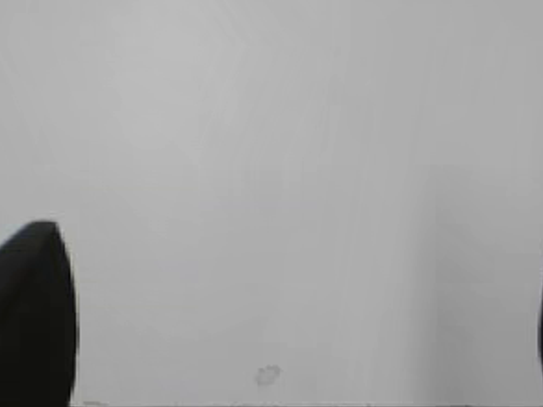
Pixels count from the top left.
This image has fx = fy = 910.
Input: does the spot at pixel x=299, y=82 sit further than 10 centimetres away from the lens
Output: yes
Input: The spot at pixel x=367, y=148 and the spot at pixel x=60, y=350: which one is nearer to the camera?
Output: the spot at pixel x=60, y=350
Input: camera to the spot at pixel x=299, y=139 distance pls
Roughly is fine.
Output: 29 centimetres
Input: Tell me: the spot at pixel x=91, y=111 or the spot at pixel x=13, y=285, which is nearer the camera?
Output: the spot at pixel x=13, y=285
